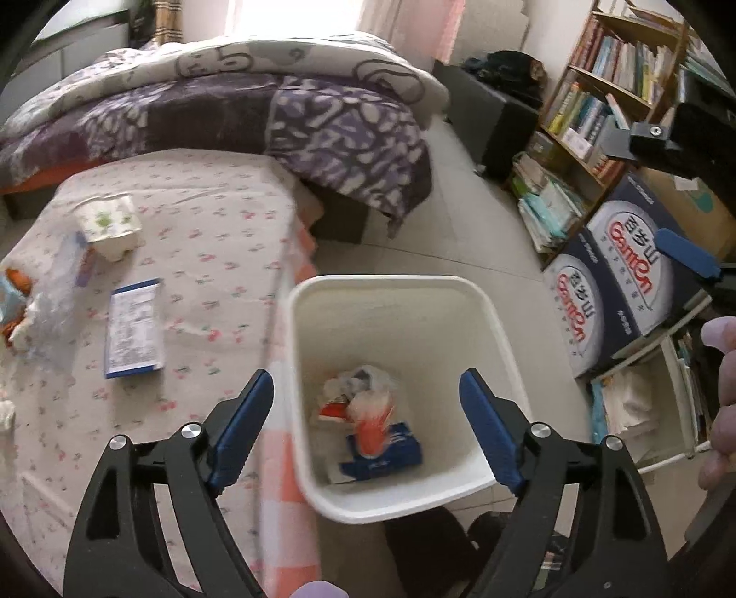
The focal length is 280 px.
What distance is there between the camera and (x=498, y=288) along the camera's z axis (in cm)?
72.2

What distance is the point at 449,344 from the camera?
37.5 cm

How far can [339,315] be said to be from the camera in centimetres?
31.6

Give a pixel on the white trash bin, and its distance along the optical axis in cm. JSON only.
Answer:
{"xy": [391, 288], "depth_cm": 30.4}

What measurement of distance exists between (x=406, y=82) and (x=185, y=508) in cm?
64.2

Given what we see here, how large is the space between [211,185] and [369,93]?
1.098ft

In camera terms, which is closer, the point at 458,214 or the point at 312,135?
the point at 312,135

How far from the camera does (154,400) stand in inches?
6.83

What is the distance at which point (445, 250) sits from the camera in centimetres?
75.9

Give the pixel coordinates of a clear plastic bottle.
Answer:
(55, 308)

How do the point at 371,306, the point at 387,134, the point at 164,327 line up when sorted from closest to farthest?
1. the point at 164,327
2. the point at 371,306
3. the point at 387,134

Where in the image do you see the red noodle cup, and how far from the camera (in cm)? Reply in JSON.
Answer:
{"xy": [370, 421], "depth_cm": 38.2}

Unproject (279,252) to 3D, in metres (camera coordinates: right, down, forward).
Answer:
(-0.089, -0.049, 0.276)

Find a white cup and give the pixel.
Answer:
(108, 228)

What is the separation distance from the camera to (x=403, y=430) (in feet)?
1.344

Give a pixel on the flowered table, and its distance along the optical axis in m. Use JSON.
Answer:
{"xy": [207, 221], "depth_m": 0.284}

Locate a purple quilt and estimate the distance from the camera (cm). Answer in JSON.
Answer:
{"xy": [285, 111], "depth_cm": 37.8}

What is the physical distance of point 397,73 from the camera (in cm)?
43.0

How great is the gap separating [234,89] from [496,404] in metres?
0.573

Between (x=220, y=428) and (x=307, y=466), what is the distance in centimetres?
13.7

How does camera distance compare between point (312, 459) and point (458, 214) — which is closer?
point (312, 459)

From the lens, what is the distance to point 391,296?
1.026 ft

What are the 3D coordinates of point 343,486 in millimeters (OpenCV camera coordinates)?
(-37, 279, 360)
